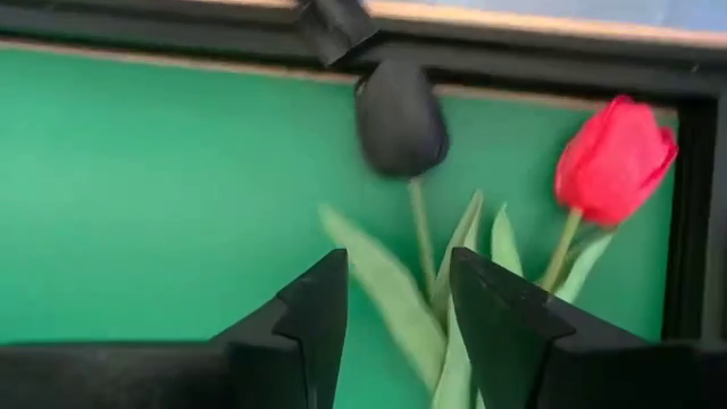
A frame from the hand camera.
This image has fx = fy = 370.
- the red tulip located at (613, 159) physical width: 4.7cm
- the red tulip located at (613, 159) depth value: 13.8cm
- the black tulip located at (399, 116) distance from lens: 14.2cm
